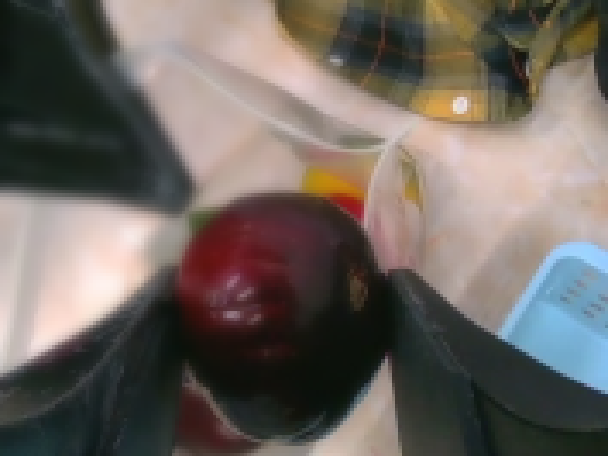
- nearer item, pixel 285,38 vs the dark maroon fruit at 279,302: The dark maroon fruit at 279,302
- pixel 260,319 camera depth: 12.2 centimeters
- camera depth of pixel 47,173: 20.8 centimeters
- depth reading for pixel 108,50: 19.7 centimeters
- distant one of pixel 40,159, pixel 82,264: Pixel 82,264
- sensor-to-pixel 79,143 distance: 20.3 centimeters
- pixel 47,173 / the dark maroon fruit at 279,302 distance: 12.2 centimeters
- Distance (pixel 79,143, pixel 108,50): 3.1 centimeters
